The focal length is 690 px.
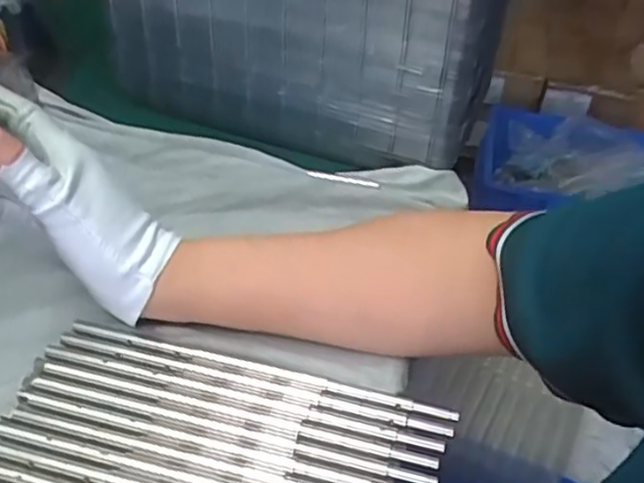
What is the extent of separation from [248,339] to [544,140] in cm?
117.9

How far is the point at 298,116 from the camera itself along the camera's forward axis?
0.500 m

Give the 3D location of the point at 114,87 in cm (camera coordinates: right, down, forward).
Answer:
(-16.6, -12.4, 54.9)

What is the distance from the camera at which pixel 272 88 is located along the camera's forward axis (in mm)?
494

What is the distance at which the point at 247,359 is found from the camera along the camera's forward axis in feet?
1.212

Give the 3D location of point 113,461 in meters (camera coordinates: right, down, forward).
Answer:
(-0.098, 0.103, 0.323)

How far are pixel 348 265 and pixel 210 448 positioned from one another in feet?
0.375

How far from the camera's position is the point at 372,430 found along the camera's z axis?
0.344m

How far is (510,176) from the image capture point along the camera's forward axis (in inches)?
54.03

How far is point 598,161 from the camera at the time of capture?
138.0 centimetres

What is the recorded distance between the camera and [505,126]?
135.8 cm

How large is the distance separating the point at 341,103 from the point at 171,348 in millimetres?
209

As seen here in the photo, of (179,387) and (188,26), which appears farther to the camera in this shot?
(188,26)

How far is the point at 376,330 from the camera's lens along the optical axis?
0.366m

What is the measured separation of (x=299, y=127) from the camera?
0.506 meters

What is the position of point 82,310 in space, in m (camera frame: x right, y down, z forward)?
(-0.134, 0.039, 0.385)

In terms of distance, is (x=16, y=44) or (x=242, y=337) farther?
(x=16, y=44)

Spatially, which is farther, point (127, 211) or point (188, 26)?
point (188, 26)

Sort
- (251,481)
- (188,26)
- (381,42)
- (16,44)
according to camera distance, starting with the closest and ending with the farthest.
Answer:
(251,481) → (381,42) → (188,26) → (16,44)

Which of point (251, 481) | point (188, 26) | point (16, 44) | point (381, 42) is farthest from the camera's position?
point (16, 44)

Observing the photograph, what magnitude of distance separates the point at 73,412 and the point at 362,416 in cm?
14.4

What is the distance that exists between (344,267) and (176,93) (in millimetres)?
246

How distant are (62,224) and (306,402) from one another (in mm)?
150
